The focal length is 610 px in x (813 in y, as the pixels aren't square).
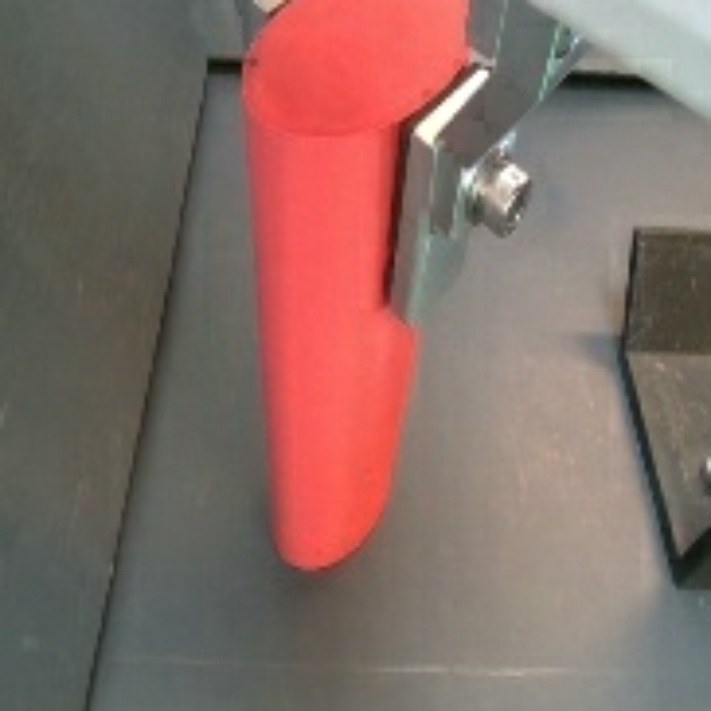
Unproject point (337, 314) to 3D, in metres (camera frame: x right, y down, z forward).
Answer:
(-0.004, -0.008, 0.151)

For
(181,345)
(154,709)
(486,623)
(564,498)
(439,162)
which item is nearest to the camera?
(439,162)

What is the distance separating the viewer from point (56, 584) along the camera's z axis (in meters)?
0.196

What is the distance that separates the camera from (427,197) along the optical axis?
0.124 meters

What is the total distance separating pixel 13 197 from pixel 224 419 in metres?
0.104

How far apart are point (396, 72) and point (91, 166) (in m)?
0.174

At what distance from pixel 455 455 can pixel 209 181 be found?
166 mm

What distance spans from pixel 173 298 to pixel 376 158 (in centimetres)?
17.8

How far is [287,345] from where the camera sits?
0.525ft

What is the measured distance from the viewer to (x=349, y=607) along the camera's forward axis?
22.4cm

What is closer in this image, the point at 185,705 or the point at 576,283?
the point at 185,705

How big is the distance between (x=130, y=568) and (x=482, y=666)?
130 mm

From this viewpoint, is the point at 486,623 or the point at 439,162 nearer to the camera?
the point at 439,162

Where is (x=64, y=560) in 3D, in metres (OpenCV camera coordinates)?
(-0.098, 0.052, 0.201)

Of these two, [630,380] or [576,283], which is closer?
[630,380]

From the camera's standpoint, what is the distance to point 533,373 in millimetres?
276

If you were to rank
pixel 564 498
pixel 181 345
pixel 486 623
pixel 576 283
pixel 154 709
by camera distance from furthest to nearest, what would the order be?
1. pixel 576 283
2. pixel 181 345
3. pixel 564 498
4. pixel 486 623
5. pixel 154 709

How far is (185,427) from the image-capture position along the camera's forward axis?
0.251 m

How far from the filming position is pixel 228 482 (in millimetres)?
242

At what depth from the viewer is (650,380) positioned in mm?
269

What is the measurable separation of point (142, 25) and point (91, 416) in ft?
0.551

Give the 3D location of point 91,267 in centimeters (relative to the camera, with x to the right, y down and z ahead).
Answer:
(-10.7, -2.7, 24.1)

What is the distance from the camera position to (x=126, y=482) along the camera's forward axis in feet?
0.753
